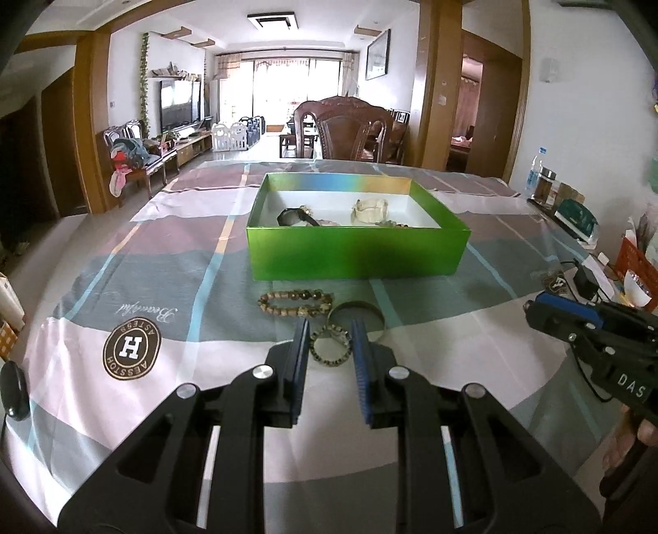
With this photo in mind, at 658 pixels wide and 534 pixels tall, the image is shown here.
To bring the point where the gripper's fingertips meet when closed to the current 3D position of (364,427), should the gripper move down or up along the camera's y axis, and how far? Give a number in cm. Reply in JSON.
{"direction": "down", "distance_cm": 9.5}

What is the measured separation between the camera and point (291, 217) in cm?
39.7

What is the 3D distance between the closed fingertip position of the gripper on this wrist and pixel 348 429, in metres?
0.102

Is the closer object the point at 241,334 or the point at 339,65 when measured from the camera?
the point at 241,334

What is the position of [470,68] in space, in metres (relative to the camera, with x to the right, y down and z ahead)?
(2.612, -3.554, 3.099)

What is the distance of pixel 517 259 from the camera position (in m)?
0.381

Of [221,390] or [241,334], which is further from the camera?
[241,334]

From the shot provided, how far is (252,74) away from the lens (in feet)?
14.482

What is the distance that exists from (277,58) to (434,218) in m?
6.139

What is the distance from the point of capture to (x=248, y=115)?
491.5 centimetres

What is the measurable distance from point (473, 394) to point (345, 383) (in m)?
0.150

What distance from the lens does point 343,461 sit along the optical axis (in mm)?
140

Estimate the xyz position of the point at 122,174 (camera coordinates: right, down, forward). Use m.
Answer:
(-2.308, -0.963, 1.991)

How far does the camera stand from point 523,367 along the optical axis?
200 millimetres

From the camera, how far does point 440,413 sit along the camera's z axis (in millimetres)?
64

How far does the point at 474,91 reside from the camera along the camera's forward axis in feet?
11.592

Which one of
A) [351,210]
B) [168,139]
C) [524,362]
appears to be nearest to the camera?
[524,362]

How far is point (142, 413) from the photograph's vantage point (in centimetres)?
14.0

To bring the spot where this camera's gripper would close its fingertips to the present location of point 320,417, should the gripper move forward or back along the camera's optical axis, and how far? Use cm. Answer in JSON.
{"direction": "forward", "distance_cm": 4.0}

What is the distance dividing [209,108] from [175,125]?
160.3 cm

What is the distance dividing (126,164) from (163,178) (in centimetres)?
68.3

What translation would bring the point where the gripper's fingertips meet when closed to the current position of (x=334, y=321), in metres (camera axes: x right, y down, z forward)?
(0.005, 0.027, 0.124)

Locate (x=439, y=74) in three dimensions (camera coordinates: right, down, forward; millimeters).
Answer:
(993, -1693, 1669)

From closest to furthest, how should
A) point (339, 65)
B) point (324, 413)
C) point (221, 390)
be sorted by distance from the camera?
point (221, 390), point (324, 413), point (339, 65)

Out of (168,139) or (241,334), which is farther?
(168,139)

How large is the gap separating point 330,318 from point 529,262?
40.7 cm

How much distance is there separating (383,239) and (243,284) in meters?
0.170
